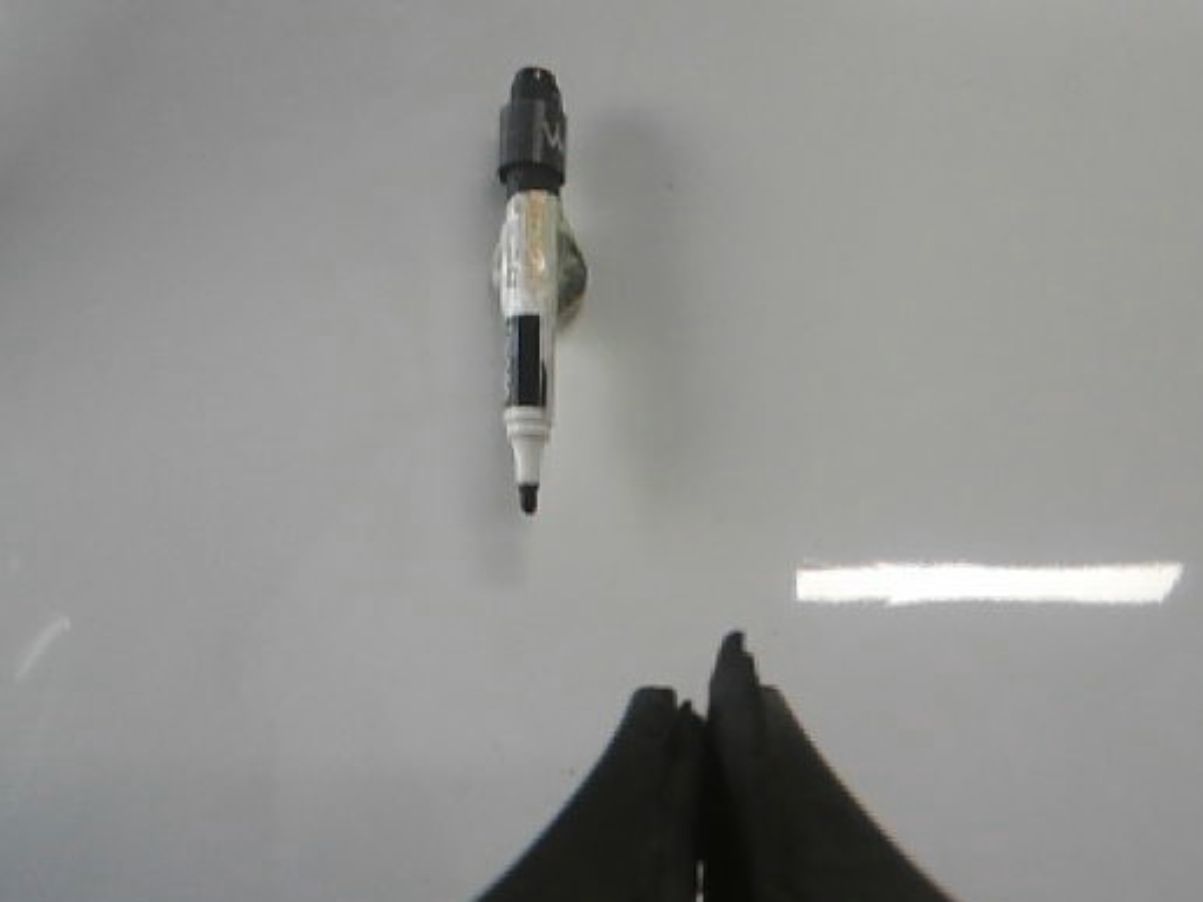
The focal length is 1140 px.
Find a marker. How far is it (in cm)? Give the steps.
Position in the image: (540, 269)
Opposite edges: (538, 68), (538, 489)
Span in pixels = 489 - 68 = 421 px
Actual span ~ 12.9 cm
Depth = focal length * actual span / span in pixels = 1140 * 12.9 / 421 = 34.9 cm
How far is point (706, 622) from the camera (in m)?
0.35
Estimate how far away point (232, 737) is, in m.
0.35
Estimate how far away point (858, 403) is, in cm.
36.4
